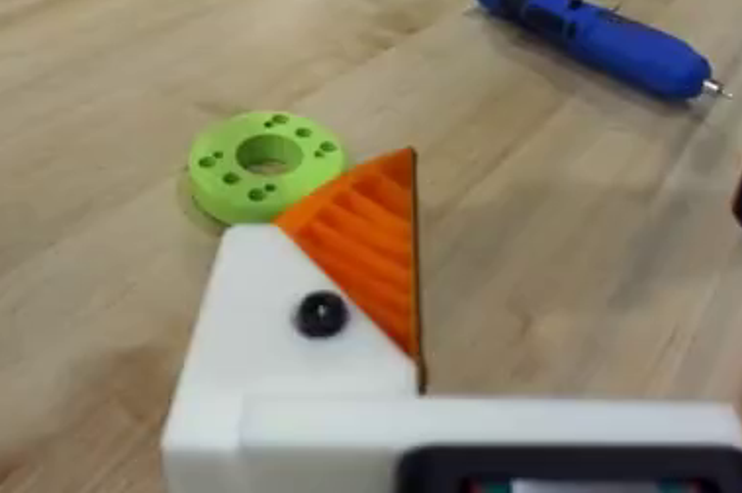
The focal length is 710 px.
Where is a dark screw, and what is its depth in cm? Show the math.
Pixel: (322, 317)
Edges: (296, 314), (347, 314)
Apparent span = 347 - 296 = 51 px
Actual span: about 1.1 cm
Distance from the camera = focal length * actual span / apparent span = 710 * 1.1 / 51 = 15.3 cm
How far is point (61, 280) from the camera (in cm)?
34.4
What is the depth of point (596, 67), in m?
0.573
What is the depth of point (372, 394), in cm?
13.7
